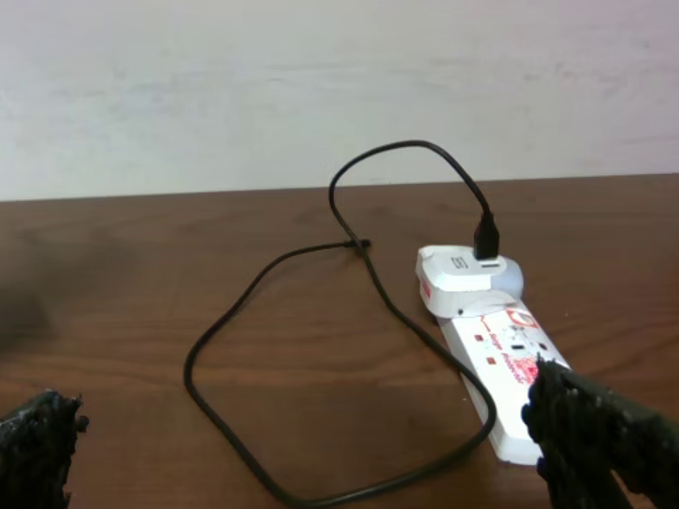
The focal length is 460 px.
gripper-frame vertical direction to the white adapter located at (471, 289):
down
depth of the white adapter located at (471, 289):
12.8 inches
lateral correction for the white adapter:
right 5.2 inches
